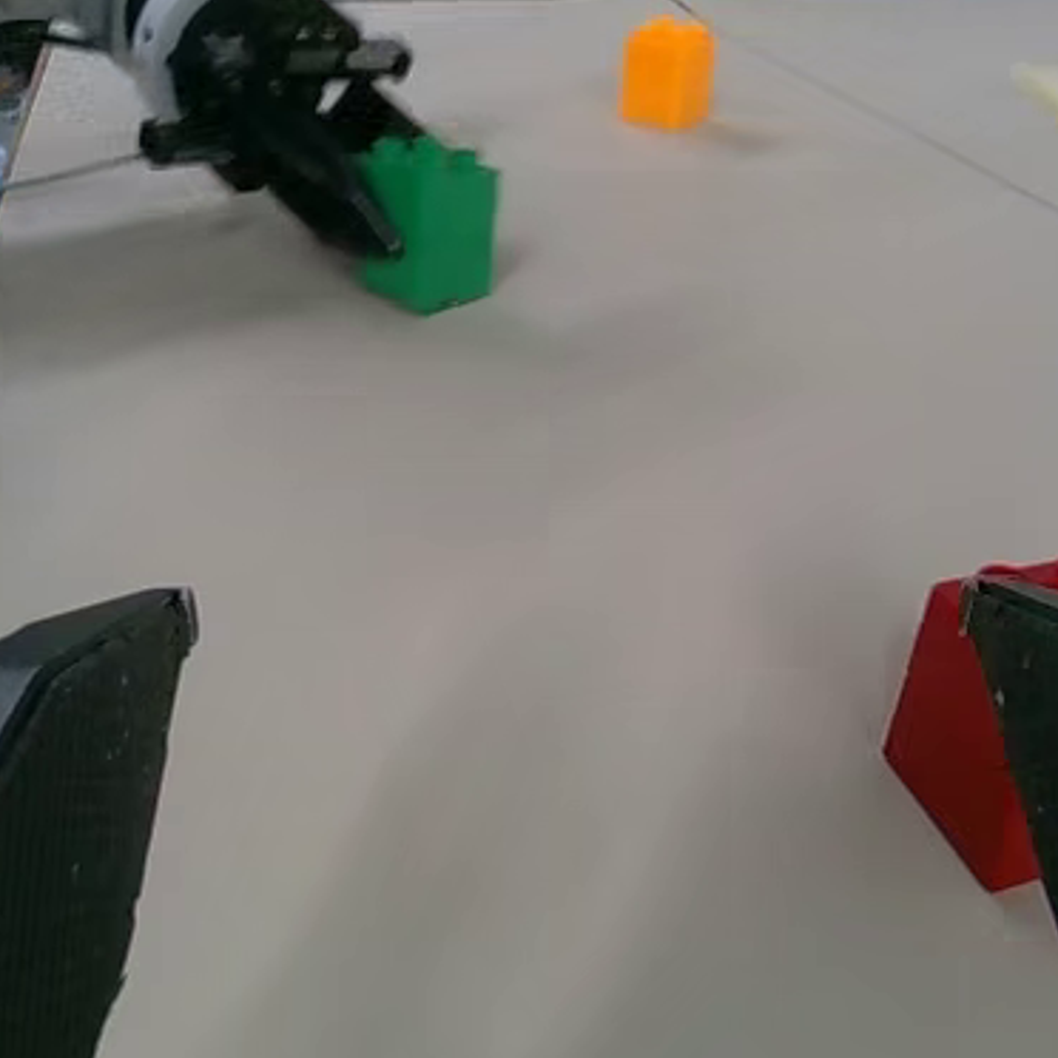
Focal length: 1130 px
**Question:** Would an on-camera flash light the green cube near 430,189 less strongly than the orange cube near 672,49?
**Answer:** no

**Question:** If the rule is 'grab the green cube near 430,189 unless it is farther from the camera than the orange cube near 672,49', should the green cube near 430,189 be grabbed?
**Answer:** yes

**Question:** Split the photo with one vertical cut so the green cube near 430,189 and the orange cube near 672,49 land in different parts: is the green cube near 430,189 in the right or left part?
**Answer:** left

**Question:** If the green cube near 430,189 started tipping sideways toward the orange cube near 672,49, which side of the green cube near 430,189, right or left as the camera sees it, would need a brace?
**Answer:** right

